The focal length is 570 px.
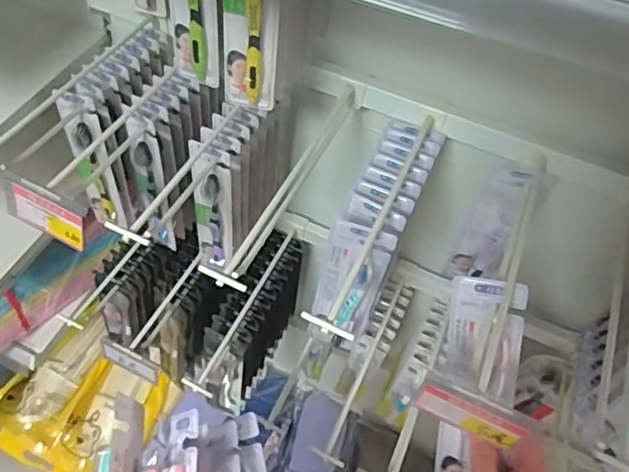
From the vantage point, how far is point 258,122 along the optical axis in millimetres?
588

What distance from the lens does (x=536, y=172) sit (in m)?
0.572

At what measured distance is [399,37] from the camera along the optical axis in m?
0.581

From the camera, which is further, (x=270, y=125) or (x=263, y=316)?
(x=263, y=316)

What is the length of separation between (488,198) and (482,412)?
284 mm

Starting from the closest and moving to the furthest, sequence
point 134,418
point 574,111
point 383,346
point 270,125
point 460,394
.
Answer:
point 460,394 < point 134,418 < point 574,111 < point 270,125 < point 383,346

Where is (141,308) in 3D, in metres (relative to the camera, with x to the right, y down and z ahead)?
(-0.253, 0.105, 0.824)

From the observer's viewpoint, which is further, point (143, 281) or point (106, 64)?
point (143, 281)

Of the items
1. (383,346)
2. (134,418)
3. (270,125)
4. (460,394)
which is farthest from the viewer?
(383,346)

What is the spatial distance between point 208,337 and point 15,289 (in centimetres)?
34.2

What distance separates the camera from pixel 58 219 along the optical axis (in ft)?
1.482

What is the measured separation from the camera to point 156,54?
2.096 feet

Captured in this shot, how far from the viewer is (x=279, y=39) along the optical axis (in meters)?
0.450

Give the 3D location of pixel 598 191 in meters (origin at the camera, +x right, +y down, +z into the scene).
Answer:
(0.286, -0.046, 0.611)

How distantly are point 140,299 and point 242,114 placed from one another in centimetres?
36.7

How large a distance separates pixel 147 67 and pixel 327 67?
205mm

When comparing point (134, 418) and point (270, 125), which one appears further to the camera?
point (270, 125)

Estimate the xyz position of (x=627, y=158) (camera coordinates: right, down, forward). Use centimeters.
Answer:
(28.2, -7.1, 54.9)

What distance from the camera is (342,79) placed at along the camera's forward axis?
597 millimetres

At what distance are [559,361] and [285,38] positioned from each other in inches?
23.06

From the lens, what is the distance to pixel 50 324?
92.4cm

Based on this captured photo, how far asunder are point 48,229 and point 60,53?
36.8cm

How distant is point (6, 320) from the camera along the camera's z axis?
0.848 metres
